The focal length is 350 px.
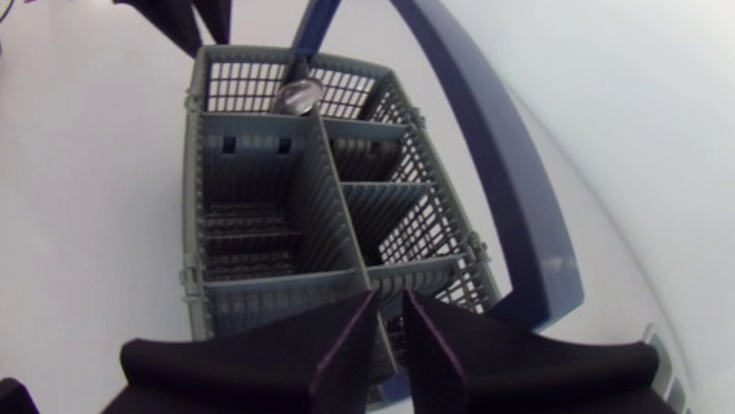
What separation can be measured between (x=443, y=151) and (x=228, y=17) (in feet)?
1.00

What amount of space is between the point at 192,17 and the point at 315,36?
0.09m

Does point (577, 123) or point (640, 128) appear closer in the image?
point (640, 128)

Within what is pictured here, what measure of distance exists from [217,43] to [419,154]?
0.17m

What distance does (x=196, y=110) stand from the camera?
17.9 cm

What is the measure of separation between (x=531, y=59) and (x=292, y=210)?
0.60 m

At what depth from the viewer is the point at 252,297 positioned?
152mm

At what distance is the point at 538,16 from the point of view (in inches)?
22.07

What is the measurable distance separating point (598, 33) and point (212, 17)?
0.62 metres

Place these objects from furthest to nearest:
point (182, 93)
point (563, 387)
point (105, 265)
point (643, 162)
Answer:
point (643, 162)
point (182, 93)
point (105, 265)
point (563, 387)

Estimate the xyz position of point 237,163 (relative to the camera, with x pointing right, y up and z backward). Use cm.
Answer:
(-8.8, 2.9, -22.3)

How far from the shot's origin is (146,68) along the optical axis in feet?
1.05

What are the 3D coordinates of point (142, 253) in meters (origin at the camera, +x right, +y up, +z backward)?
(-0.172, -0.035, -0.225)

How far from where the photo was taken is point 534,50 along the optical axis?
23.27 inches

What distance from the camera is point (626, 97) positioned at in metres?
0.47

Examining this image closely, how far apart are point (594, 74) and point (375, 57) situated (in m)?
0.40

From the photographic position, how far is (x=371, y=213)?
22.9 centimetres

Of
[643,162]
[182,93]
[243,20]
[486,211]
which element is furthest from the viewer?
[643,162]

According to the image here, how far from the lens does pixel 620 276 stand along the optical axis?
0.45m

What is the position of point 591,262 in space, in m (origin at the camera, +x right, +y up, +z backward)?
(0.326, -0.083, -0.434)

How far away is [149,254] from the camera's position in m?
0.23

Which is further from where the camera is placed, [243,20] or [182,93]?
[243,20]

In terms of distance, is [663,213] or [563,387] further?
[663,213]
